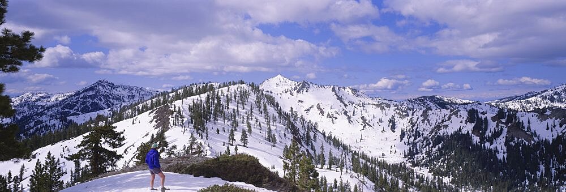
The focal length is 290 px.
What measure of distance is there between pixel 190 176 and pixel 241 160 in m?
4.82

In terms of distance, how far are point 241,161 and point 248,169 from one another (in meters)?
1.14

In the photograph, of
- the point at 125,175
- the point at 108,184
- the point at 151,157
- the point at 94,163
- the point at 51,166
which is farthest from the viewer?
the point at 51,166

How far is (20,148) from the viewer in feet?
58.4

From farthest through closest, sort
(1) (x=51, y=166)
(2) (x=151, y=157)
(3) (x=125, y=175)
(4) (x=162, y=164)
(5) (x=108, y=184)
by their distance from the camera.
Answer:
(1) (x=51, y=166) → (4) (x=162, y=164) → (3) (x=125, y=175) → (5) (x=108, y=184) → (2) (x=151, y=157)

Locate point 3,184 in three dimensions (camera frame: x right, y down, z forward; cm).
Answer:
(-1873, 592, 1969)

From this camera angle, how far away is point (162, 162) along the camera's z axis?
3278 centimetres

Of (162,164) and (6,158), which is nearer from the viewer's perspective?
(6,158)

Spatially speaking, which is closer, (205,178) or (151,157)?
(151,157)

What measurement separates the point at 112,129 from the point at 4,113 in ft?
87.0

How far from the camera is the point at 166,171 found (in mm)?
26641

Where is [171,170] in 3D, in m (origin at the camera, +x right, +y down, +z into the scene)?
(-10.24, 6.84, 26.89)

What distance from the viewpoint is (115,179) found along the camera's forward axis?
22.7 metres

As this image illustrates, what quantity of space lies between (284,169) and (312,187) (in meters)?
6.54

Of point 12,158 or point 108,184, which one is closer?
point 12,158

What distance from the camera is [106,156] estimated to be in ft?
134

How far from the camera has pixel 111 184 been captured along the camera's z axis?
20641 mm

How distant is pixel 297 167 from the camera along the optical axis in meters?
55.4

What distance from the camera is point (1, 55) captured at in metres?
16.9

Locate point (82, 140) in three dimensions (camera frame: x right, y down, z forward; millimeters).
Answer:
(-26274, 5872, 38562)

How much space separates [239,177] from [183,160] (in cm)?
1151

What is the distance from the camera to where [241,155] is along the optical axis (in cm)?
2875

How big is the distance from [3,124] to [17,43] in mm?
5231
